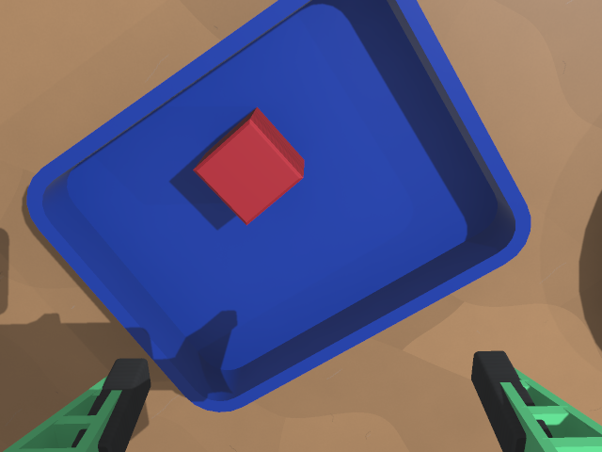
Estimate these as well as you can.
**How far is the cube at (x=251, y=167) away from the surface at (x=581, y=72)?**
0.139m

**the depth at the tray at (x=323, y=247)?**
0.253m

**Which is more close to camera, the surface at (x=415, y=252) or the cube at (x=251, y=167)?**
The cube at (x=251, y=167)

**Who is nearer to the camera, the surface at (x=581, y=72) or the surface at (x=416, y=362)?**
The surface at (x=581, y=72)

